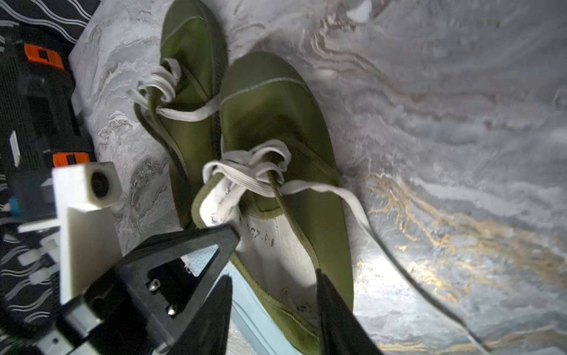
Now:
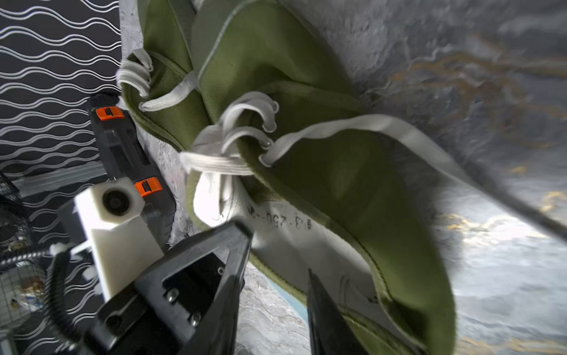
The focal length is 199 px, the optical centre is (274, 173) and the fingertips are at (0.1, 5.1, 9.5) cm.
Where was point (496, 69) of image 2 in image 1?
[405, 196]
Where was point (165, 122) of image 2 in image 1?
[173, 129]
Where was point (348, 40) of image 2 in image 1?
[340, 141]
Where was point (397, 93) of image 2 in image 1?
[359, 185]
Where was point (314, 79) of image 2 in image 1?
[318, 151]
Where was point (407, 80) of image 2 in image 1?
[366, 181]
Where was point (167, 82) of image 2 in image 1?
[187, 96]
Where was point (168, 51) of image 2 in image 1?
[195, 71]
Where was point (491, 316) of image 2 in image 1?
[373, 329]
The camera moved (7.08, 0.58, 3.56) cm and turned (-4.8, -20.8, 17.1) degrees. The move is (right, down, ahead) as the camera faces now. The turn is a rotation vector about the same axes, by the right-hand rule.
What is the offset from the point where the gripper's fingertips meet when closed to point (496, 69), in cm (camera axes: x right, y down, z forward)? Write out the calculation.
Same point in image 1: (405, 196)
Lens distortion: small
Without the rotation = (405, 196) rotated by (4.8, 20.8, -17.1) degrees = (548, 115)
Parallax in x = 548 - 496 = 52 px
Pixels from centre = 548 - 274 = 274 px
Depth = (focal length * move right - pixels from centre * move ahead) / parallax = (199 * 7.08 - 274 * 3.56) / 52 = (1408.92 - 975.44) / 52 = 433.48 / 52 = 8.3 cm
Right of the camera: about 9.3 cm
Down from the camera: about -4.1 cm
Offset = (right, down, depth) - fingertips = (9.3, -4.1, 8.3) - (0.1, 5.1, 9.5) = (9.2, -9.2, -1.2) cm
Between the fingers? no
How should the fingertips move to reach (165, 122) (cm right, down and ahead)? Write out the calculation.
Same point in image 1: (173, 129)
Lens distortion: small
Without the rotation = (173, 129) rotated by (4.8, 20.8, -17.1) degrees = (241, 136)
Parallax in x = 241 - 165 = 76 px
Pixels from centre = 241 - 274 = -33 px
Depth = (focal length * move right - pixels from centre * move ahead) / parallax = (199 * 7.08 - (-33) * 3.56) / 76 = (1408.92 - (-117.48)) / 76 = 1526.4 / 76 = 20.1 cm
Right of the camera: about -11.0 cm
Down from the camera: about -4.8 cm
Offset = (right, down, depth) - fingertips = (-11.0, -4.8, 20.1) - (0.1, 5.1, 9.5) = (-11.1, -9.9, 10.6) cm
Between the fingers? no
